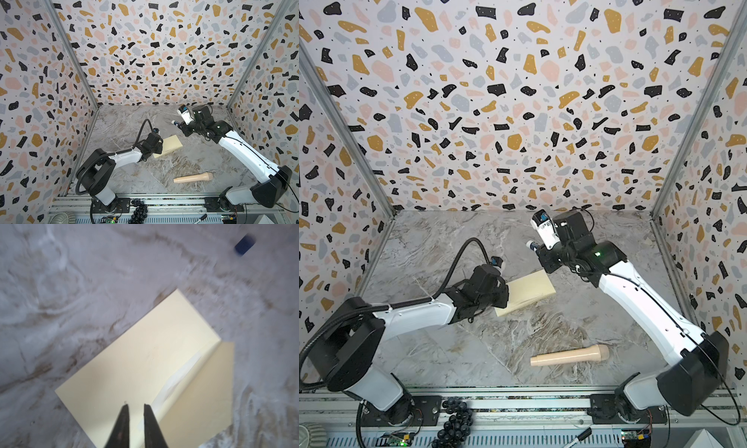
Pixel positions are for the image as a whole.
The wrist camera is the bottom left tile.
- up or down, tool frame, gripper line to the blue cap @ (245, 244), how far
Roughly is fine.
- About 140 millimeters up.
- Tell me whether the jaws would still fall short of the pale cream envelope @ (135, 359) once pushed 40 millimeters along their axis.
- Yep.
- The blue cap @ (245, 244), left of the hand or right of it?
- Right, no doubt.
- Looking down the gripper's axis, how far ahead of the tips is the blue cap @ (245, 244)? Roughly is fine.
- Estimated 250 millimeters.
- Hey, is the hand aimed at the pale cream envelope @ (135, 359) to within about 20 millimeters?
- Yep.
